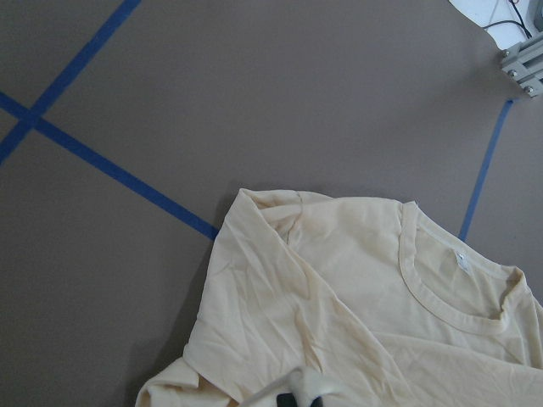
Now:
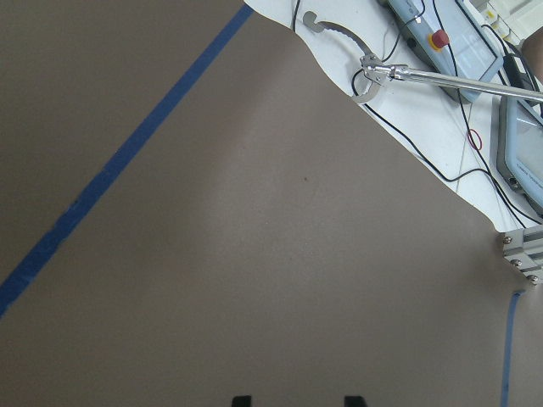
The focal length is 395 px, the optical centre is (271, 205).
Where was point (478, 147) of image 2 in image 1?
[515, 2]
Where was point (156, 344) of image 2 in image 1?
[202, 72]
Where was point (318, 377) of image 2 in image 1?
[317, 118]
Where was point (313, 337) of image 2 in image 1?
[315, 92]
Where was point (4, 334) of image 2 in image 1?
[111, 47]
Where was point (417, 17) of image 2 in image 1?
out of view
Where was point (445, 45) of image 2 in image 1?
out of view
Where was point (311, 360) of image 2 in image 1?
[312, 106]
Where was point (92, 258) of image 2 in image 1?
[160, 13]
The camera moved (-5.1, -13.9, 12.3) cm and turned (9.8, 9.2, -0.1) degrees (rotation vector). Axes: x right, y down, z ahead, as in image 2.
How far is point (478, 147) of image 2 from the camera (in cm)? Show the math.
Same point in image 1: (515, 2)
Lens distortion: small
Corrected for the turn = (515, 2) rotated by (-9.8, -9.2, 0.1) degrees = (423, 93)
Parallax in x = 423 - 478 = -55 px
Pixels from centre = 423 - 271 = 152 px
Depth = (focal length · move right - pixels from centre · move ahead) / parallax = (395 · (-5.1) - 152 · 12.3) / (-55) = (-2014.5 - 1869.6) / (-55) = -3884.1 / (-55) = 70.6 cm
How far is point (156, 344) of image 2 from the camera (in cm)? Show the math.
Same point in image 1: (202, 72)
Lens distortion: small
Corrected for the turn = (202, 72) rotated by (-9.8, -9.2, 0.1) degrees = (139, 140)
Parallax in y = 140 - 344 = -204 px
Pixels from centre = 140 - 205 = -65 px
Depth = (focal length · move down - pixels from centre · move ahead) / parallax = (395 · (-13.9) - (-65) · 12.3) / (-204) = (-5490.5 - (-799.5)) / (-204) = -4691 / (-204) = 23.0 cm
